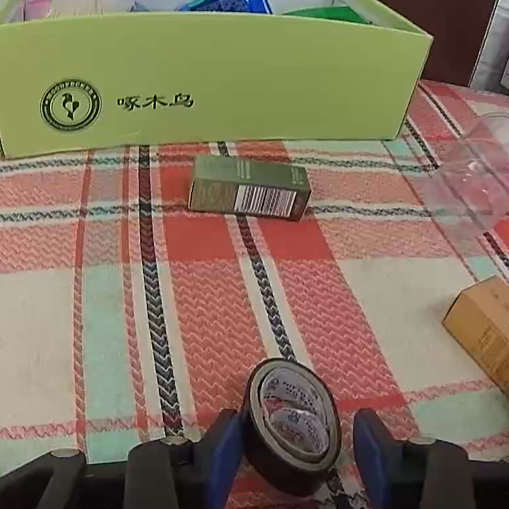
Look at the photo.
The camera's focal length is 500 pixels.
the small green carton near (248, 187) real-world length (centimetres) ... 6.1
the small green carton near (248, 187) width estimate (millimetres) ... 30
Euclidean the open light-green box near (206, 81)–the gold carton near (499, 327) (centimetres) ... 21.1
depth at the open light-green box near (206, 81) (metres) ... 0.270
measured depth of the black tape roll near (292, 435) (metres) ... 0.149
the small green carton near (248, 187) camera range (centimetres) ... 24.6
